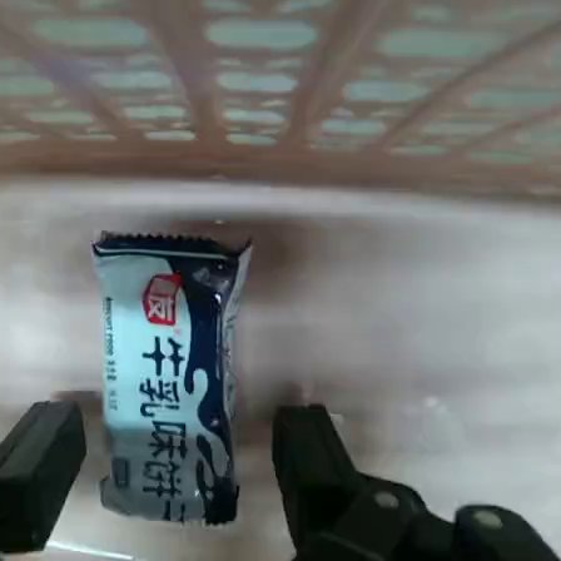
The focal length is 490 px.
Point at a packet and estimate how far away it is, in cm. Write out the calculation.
Location: (169, 288)
Opposite edges: (158, 518), (172, 237)
Apparent size = sqrt((172 - 158)^2 + (518 - 237)^2) = 281 px
Real size: about 8.8 cm
Distance from the camera = focal length * real size / apparent size = 490 * 8.8 / 281 = 15.3 cm
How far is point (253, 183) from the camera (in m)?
0.153
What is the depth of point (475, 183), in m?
0.146
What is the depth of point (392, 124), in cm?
10.1
